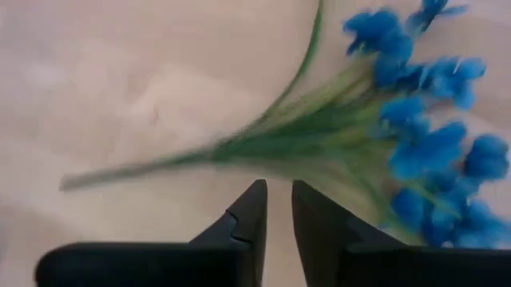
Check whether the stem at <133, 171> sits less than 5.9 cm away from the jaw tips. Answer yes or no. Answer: no
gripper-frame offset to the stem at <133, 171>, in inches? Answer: left by 4.0 in, down by 1.2 in, forward by 3.0 in
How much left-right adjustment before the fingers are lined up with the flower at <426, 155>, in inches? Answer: right by 3.1 in
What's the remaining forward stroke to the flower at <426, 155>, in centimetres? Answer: ~2.8 cm
